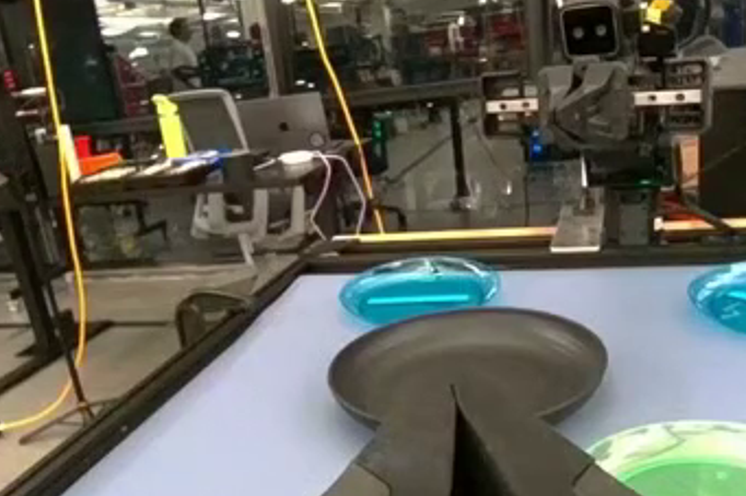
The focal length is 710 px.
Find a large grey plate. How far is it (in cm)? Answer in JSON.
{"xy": [515, 355], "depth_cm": 55.4}
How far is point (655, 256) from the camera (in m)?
0.72
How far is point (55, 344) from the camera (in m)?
3.43
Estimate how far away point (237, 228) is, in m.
3.62
